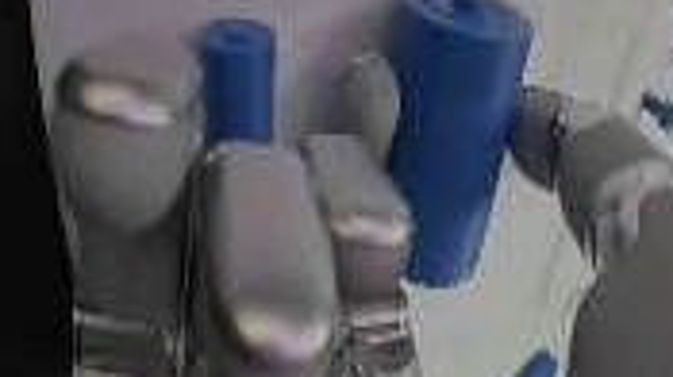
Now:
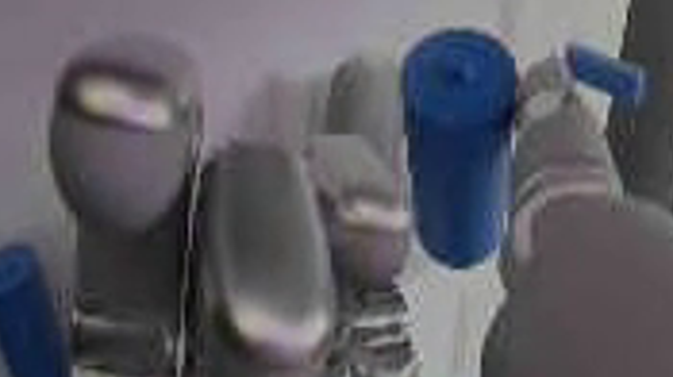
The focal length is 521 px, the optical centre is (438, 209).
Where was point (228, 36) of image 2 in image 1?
out of view
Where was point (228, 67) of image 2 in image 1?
out of view
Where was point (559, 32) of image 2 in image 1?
out of view
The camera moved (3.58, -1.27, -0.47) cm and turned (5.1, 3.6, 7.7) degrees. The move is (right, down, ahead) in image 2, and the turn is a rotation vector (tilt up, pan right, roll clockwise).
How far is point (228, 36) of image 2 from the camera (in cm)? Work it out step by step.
Same point in image 1: out of view, so can't triangulate
Depth by eye ≈ 12.5 cm
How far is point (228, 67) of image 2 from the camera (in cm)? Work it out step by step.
Same point in image 1: out of view, so can't triangulate
Depth by eye ≈ 12.8 cm
